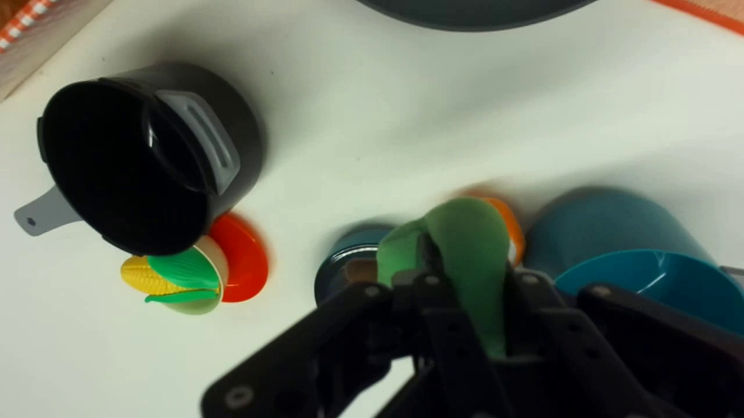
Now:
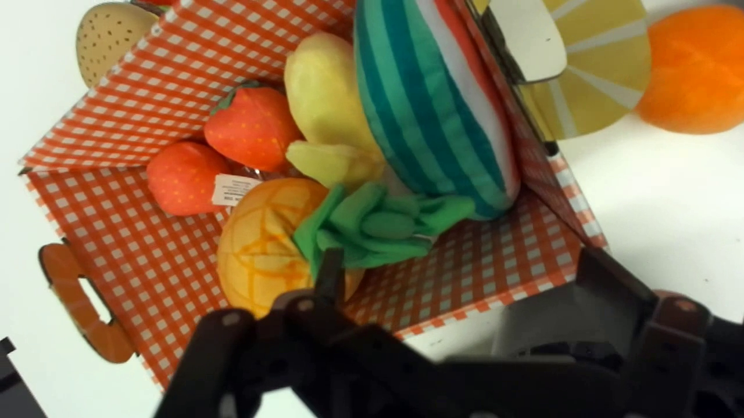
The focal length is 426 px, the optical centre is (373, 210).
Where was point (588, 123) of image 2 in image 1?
out of view
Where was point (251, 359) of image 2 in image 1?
on the gripper
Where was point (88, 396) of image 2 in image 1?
out of view
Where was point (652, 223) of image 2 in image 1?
[227, 15]
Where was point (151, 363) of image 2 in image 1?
out of view
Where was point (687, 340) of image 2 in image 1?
on the gripper
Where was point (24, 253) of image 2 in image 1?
out of view
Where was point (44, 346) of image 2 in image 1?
out of view
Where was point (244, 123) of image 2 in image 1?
out of view
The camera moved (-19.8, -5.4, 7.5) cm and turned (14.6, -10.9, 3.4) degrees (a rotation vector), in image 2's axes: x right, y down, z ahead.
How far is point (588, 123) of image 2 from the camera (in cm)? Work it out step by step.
In image 1: out of view, so can't triangulate
Depth: about 14.1 cm
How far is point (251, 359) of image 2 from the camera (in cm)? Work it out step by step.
In image 1: it moves with the camera, so can't triangulate
Depth: about 10.9 cm
